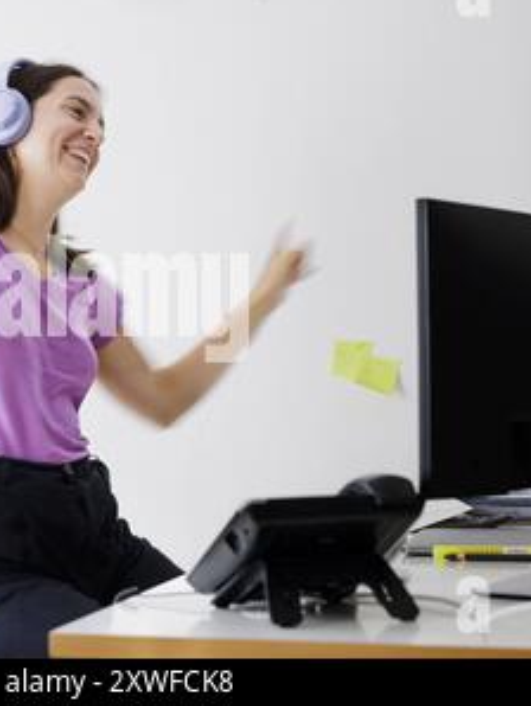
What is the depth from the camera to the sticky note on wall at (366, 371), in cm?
274.2
